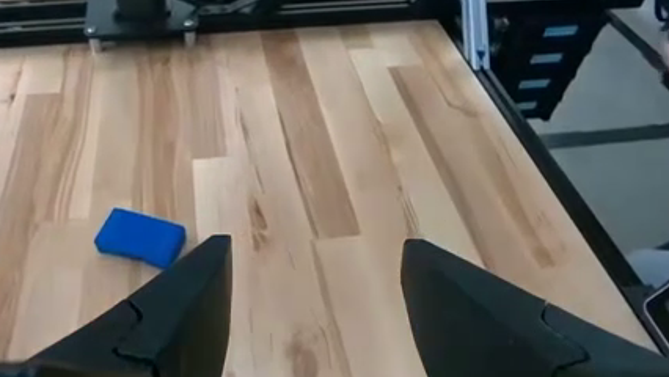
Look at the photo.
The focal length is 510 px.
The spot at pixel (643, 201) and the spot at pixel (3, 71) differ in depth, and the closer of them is the spot at pixel (3, 71).
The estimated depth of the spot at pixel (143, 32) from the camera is 53.8 cm.
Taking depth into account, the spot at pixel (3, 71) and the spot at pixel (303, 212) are 36.5 cm apart.
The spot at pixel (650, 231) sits 162.2 cm from the camera.
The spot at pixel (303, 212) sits 43.0 cm from the camera.
